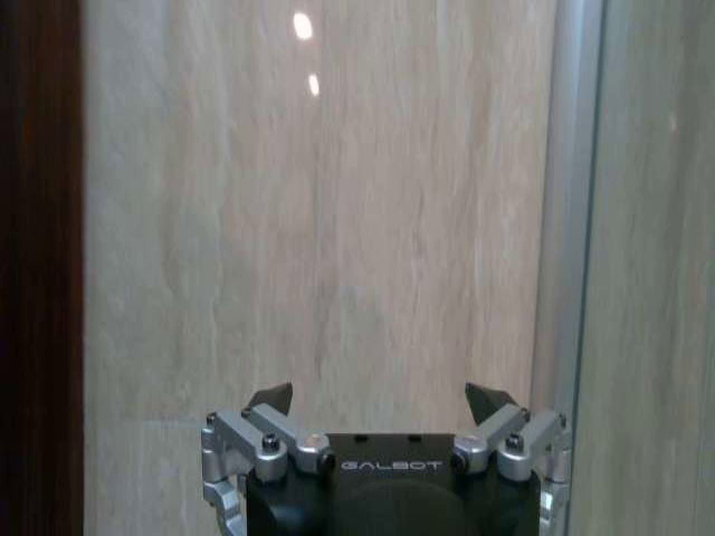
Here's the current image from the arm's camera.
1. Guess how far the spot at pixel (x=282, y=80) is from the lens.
38.2 cm.
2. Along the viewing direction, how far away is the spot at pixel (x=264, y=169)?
38.5 cm.
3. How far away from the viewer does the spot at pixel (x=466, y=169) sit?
40.5 cm.
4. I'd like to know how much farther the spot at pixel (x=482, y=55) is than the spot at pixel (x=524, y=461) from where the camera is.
27.1 cm.
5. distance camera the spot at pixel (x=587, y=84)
37.8 cm.
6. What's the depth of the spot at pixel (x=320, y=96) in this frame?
38.6 cm.
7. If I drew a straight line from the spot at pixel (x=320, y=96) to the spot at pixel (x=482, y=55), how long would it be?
18.3 cm.
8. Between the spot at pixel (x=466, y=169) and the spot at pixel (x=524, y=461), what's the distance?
31.4 cm.
